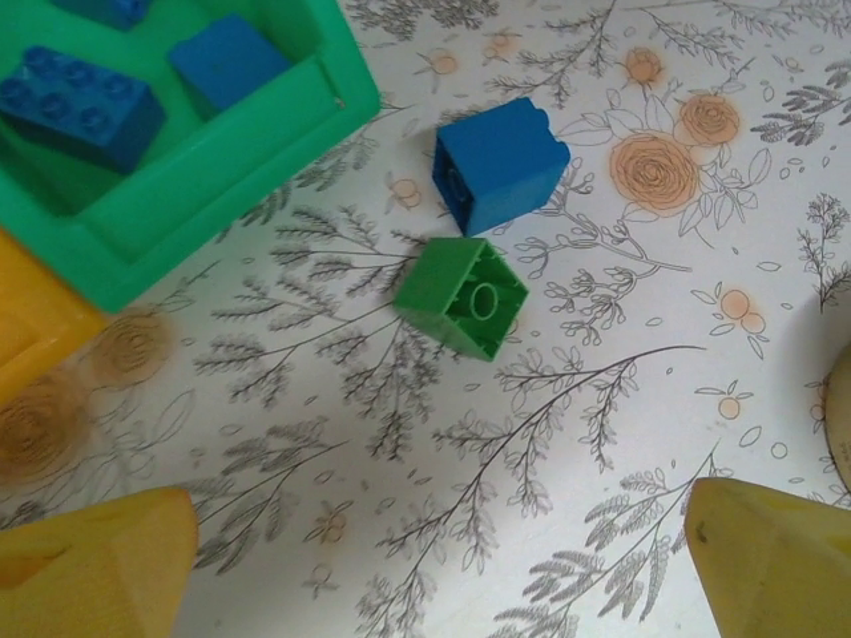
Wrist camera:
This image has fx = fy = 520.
lateral correction for the loose blue lego at (499, 162):
Right.
the loose green lego at (462, 295) distance along gripper axis:
97 mm.
depth of the loose blue lego at (499, 162):
183 mm.
left-right and up-down from the gripper axis to the loose green lego at (462, 295):
9 mm right; 0 mm up.
